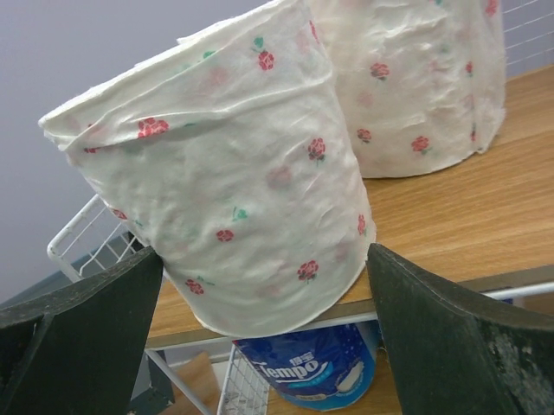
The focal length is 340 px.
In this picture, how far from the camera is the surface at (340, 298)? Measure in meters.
0.153 meters
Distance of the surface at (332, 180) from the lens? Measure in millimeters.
128 millimeters
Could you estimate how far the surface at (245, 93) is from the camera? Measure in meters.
0.104 meters
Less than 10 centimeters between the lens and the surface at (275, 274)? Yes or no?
No
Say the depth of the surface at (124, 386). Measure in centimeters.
11.1 centimeters
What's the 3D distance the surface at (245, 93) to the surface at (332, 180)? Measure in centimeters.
4.6 centimeters
